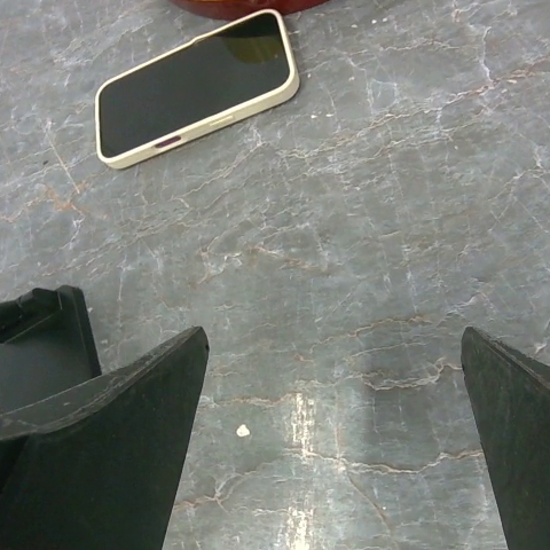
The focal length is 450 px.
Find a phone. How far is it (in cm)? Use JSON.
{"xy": [235, 71], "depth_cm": 29.8}
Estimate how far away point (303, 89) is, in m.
0.294
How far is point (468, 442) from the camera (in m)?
0.209
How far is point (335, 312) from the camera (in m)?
0.245
